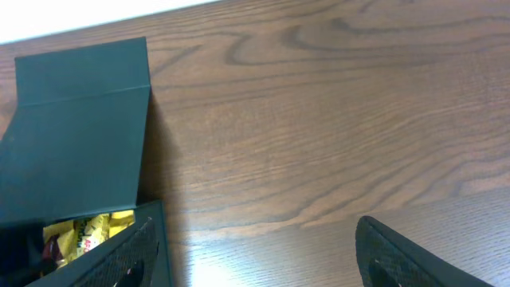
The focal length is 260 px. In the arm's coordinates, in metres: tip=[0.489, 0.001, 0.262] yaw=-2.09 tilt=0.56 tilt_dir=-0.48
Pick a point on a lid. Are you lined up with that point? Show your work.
Lid: pixel (72, 144)
Spot straight below the gripper: (257, 192)
Gap right in the image ≈ -0.242 m
Gap up in the image ≈ 0.061 m
Image right, in the arm's axes = (cos(yaw), sin(yaw)) = (cos(-2.09), sin(-2.09)) = (-0.496, -0.868)
Image up, in the arm's axes = (-sin(yaw), cos(yaw)) = (0.868, -0.496)
Move = gap right * image right + gap up * image up = -0.242 * (-0.496, -0.868) + 0.061 * (0.868, -0.496) = (0.173, 0.180) m
Target = tip + move = (0.489, 0.001) + (0.173, 0.180) = (0.662, 0.181) m
Distance to move = sqrt(0.173^2 + 0.180^2) = 0.250 m
Lined up (within 0.02 m)? 0.250 >= 0.02, so no
